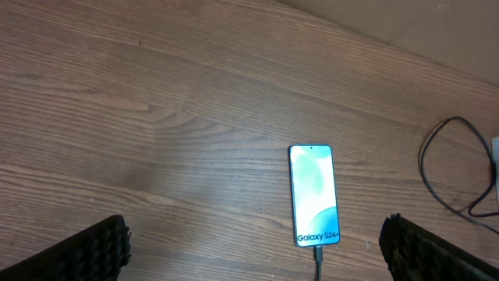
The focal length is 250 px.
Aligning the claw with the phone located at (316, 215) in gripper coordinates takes 10.4cm right and 20.8cm down.
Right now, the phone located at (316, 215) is 33.1cm from the gripper tips.
